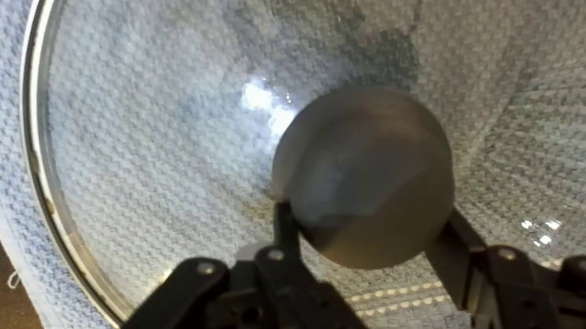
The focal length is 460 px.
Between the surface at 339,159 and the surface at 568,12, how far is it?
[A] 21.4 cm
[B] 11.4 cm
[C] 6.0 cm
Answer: [B] 11.4 cm
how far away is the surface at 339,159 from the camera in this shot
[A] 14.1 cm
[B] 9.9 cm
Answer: [A] 14.1 cm
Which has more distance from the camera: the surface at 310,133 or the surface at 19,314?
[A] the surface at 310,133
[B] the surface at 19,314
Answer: [B] the surface at 19,314
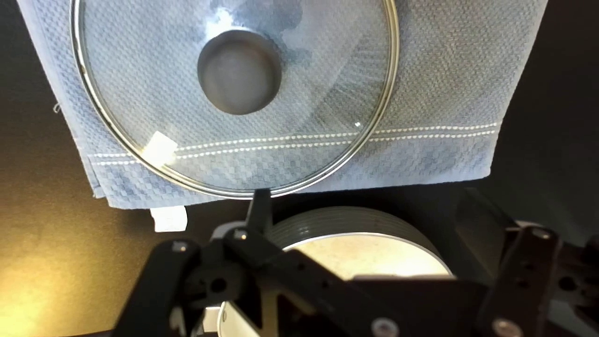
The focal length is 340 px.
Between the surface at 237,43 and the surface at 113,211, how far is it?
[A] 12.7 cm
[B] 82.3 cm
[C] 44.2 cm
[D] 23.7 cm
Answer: [D] 23.7 cm
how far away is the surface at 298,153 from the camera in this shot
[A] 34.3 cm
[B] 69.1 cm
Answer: [A] 34.3 cm
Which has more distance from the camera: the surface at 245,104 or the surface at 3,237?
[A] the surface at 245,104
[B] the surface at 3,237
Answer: [B] the surface at 3,237
